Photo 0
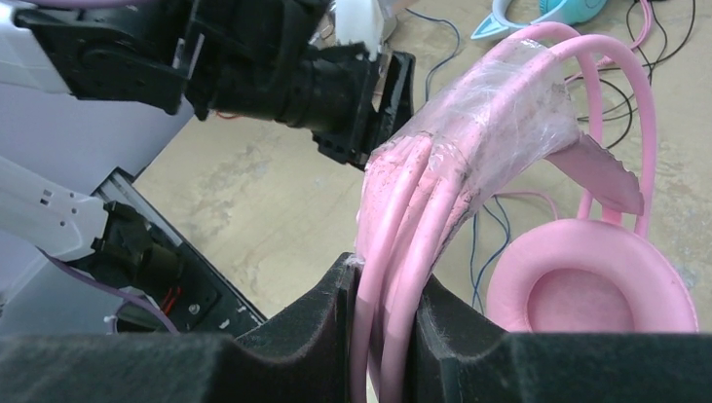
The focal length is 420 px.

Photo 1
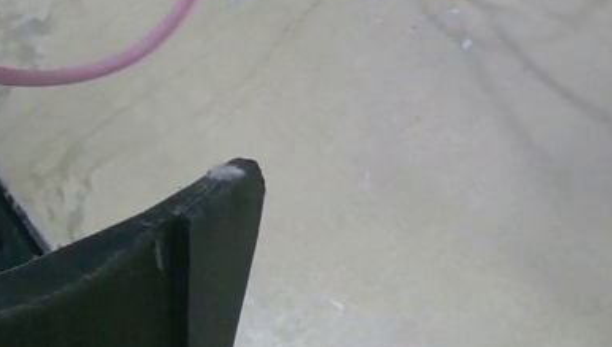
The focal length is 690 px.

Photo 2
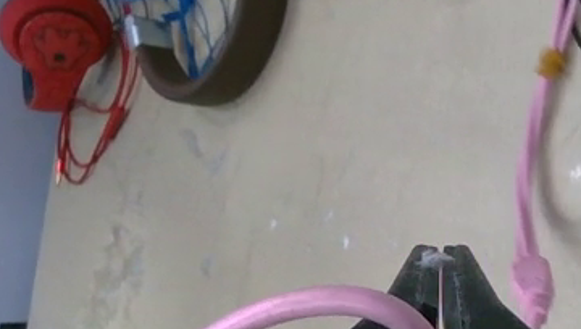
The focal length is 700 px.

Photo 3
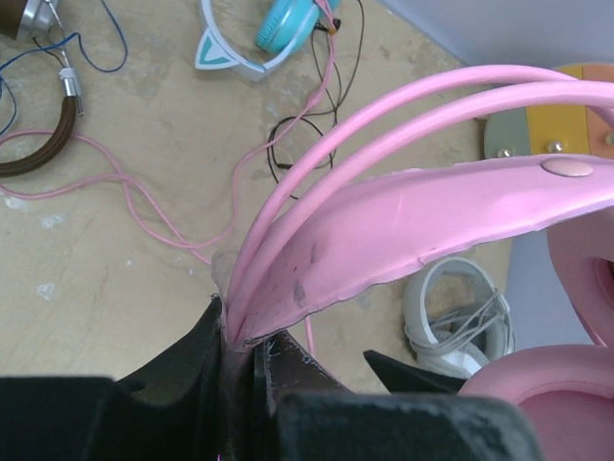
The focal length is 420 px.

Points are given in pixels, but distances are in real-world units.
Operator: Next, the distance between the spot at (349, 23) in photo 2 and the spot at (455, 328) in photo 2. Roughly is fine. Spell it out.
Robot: Three hundred twenty-six millimetres
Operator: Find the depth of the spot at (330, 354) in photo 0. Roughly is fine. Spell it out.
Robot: Seventy-eight millimetres
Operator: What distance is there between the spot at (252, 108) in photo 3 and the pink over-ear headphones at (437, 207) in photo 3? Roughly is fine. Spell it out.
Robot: Four hundred seventy-one millimetres
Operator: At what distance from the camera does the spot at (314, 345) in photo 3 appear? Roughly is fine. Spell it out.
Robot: Five hundred eighty-two millimetres
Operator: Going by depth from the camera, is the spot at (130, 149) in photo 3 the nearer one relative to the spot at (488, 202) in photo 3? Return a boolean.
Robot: False
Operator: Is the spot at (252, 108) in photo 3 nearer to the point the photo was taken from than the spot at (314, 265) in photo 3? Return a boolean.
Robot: False
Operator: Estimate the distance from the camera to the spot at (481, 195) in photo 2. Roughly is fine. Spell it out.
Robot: Three hundred nine millimetres
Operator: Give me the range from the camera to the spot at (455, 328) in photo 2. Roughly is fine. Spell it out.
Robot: Ninety-four millimetres
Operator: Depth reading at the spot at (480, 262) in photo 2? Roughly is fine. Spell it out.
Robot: Three hundred five millimetres
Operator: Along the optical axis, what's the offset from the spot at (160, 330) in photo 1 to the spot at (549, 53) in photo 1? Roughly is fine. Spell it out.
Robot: Two hundred fourteen millimetres
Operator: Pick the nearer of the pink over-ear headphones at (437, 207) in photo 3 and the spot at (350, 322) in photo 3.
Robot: The pink over-ear headphones at (437, 207) in photo 3
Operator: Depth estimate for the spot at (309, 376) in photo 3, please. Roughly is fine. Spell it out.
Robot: Eighty millimetres
